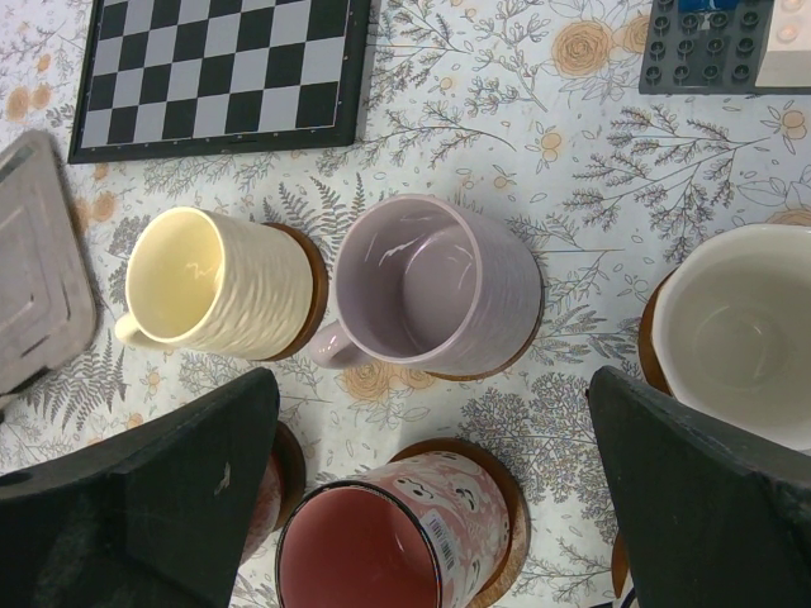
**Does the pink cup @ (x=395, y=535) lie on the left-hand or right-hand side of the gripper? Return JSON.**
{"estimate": "left"}

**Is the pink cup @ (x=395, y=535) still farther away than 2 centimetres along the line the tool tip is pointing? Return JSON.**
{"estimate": false}

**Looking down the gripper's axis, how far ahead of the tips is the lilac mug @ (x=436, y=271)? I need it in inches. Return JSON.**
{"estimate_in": 7.3}

